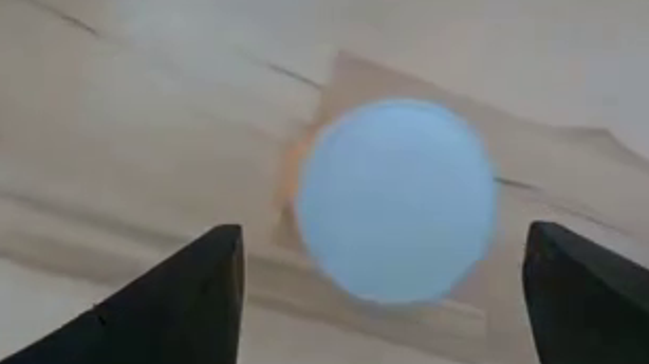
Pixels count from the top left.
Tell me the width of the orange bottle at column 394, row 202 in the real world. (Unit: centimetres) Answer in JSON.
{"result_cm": 2.6}
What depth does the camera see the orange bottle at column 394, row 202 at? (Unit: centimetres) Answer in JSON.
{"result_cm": 8.8}
